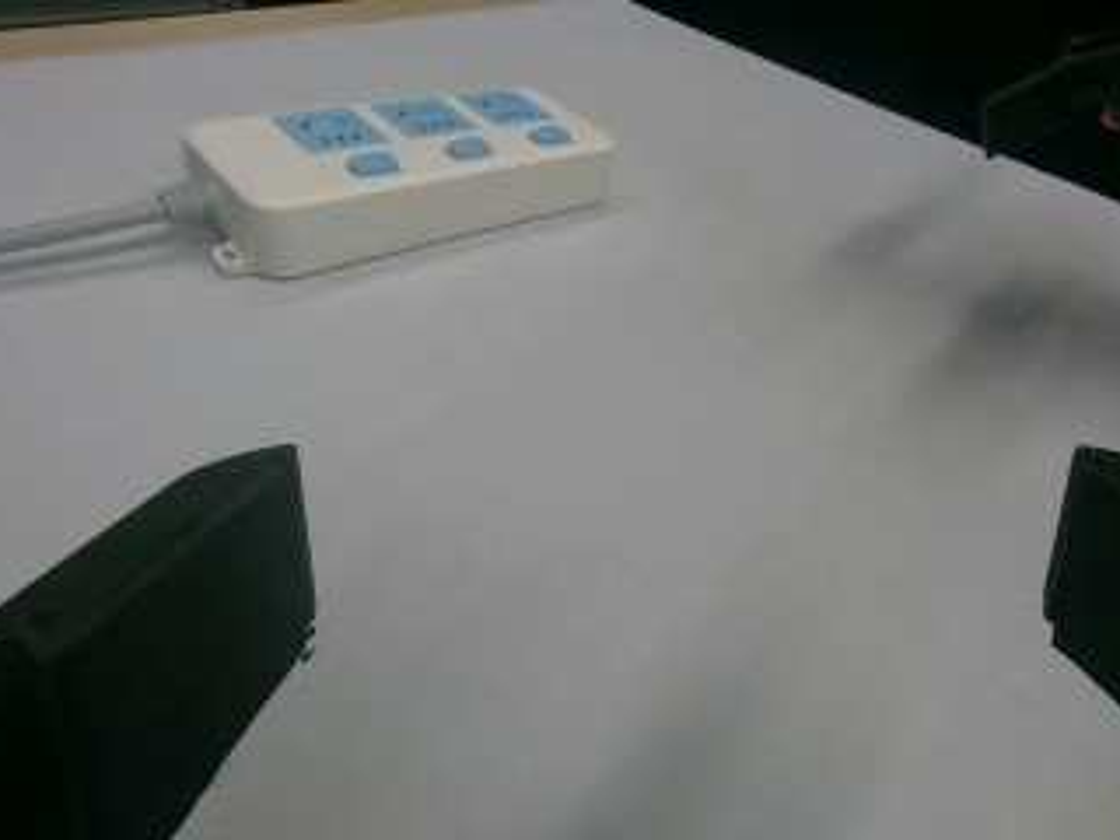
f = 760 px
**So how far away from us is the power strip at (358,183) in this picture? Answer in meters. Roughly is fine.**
0.27 m.

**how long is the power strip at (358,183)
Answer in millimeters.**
163 mm.

